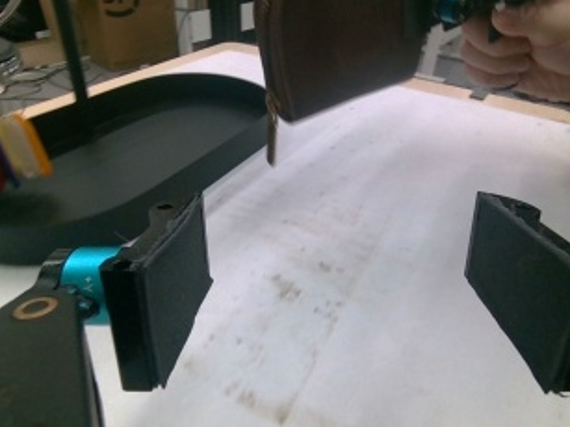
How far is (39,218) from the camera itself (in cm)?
28.0

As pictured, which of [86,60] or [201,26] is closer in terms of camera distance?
[201,26]

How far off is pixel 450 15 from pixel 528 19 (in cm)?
7.4

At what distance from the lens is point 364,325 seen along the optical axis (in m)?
0.217

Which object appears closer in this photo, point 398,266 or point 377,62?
point 377,62

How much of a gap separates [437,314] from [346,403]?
7.9cm

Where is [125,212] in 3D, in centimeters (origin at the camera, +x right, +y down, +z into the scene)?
(-9.8, 0.0, 25.3)

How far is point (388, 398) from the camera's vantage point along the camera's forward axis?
0.184 meters

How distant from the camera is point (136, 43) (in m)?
2.415

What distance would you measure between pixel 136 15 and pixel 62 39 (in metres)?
2.346

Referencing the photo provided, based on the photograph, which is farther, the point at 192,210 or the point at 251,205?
the point at 251,205

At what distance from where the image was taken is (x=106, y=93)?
0.389 m

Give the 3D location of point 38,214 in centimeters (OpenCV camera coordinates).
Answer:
(-17.0, 0.1, 28.4)

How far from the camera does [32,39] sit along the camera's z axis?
7.654 ft

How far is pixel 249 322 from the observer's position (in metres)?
0.217

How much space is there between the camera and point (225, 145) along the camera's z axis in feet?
1.061

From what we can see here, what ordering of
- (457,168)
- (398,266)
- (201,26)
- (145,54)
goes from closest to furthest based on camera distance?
(398,266) < (457,168) < (201,26) < (145,54)

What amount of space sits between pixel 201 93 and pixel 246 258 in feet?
0.865

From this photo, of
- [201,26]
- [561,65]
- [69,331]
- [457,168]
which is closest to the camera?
[69,331]

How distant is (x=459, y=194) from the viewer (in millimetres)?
331

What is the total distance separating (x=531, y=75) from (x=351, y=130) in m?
0.170

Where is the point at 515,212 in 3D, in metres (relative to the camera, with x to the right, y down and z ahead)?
(0.053, 0.000, 0.090)

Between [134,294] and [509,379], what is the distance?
19.6 centimetres
